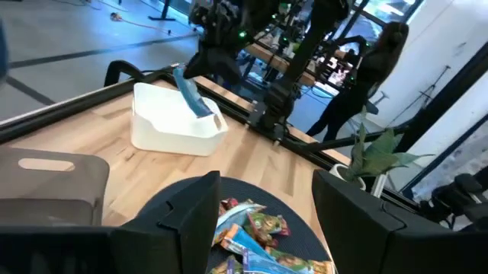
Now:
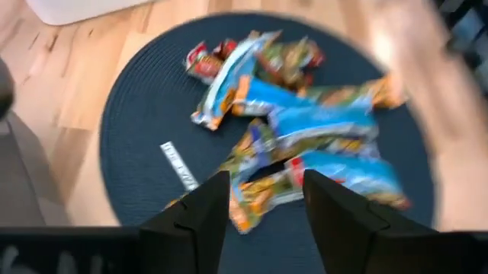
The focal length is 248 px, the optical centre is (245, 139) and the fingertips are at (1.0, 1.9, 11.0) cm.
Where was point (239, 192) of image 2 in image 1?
out of view
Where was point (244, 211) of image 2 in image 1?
out of view
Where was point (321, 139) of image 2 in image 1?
out of view
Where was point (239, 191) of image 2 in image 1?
out of view
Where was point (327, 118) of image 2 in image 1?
[281, 272]
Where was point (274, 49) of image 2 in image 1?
[259, 216]
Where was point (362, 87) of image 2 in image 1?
[307, 263]
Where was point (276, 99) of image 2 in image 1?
[251, 246]
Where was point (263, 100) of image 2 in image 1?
[242, 244]
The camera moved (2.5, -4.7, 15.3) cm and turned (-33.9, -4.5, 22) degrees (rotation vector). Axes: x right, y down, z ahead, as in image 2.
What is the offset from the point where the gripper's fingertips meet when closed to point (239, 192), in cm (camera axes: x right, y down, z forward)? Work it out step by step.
Same point in image 1: out of view, so can't triangulate
Depth ≈ 21.1 cm
Right of the camera = (x - centre x) · depth / focal length = (239 - 245) · 21.1 / 248 = -0.5 cm
Down from the camera = (y - centre y) · depth / focal length = (192 - 139) · 21.1 / 248 = 4.5 cm
Offset = (right, down, depth) - fingertips = (-0.5, 4.5, 21.1) - (1.0, 1.9, 11.0) = (-1.5, 2.6, 10.1) cm
Between the fingers? no
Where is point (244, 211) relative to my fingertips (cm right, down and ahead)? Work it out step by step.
Same point in image 1: out of view, so can't triangulate
Depth ≈ 20.6 cm
Right of the camera = (x - centre x) · depth / focal length = (244 - 245) · 20.6 / 248 = -0.1 cm
Down from the camera = (y - centre y) · depth / focal length = (211 - 139) · 20.6 / 248 = 6.0 cm
Offset = (right, down, depth) - fingertips = (-0.1, 6.0, 20.6) - (1.0, 1.9, 11.0) = (-1.1, 4.1, 9.6) cm
Between the fingers? no
